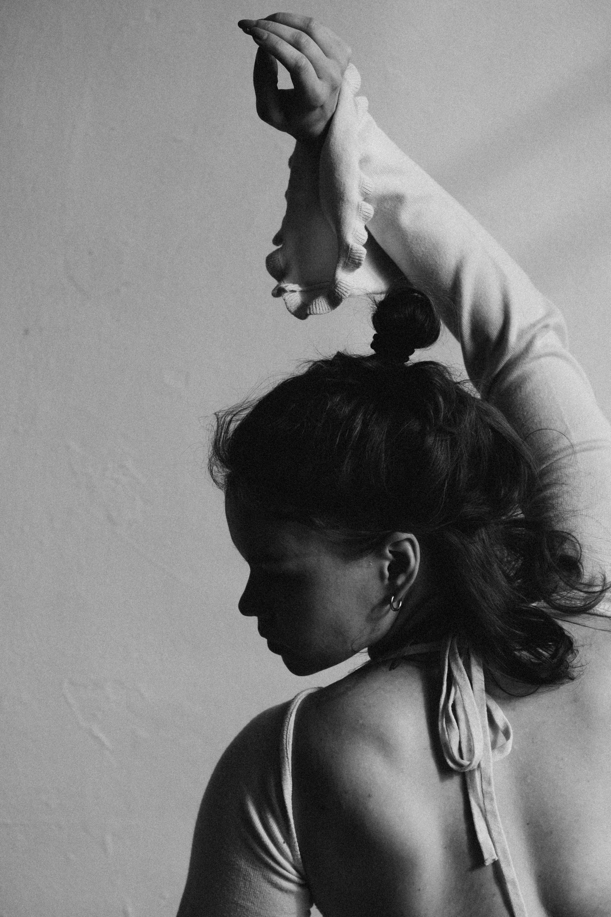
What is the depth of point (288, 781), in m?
3.724
